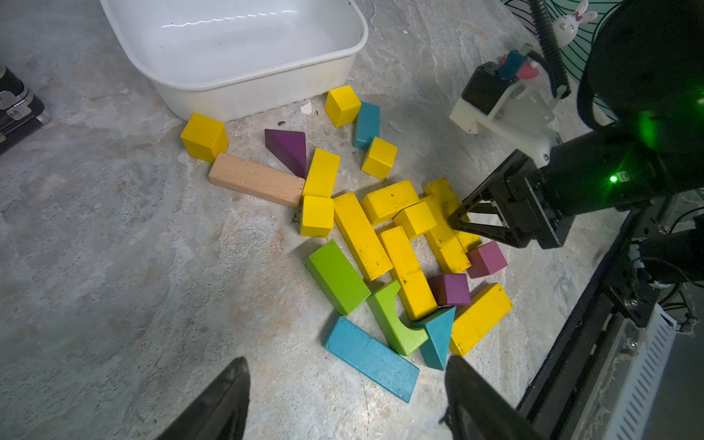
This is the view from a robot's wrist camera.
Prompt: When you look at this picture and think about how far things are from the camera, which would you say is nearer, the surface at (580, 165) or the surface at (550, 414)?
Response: surface at (580, 165)

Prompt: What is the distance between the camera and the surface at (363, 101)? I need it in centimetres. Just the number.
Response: 33.8

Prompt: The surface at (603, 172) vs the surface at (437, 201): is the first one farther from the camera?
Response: no

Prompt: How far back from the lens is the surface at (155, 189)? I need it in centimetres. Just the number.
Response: 23.5

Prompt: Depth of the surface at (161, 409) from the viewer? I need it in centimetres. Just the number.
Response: 18.7

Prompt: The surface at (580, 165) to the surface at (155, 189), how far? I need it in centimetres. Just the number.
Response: 36.0

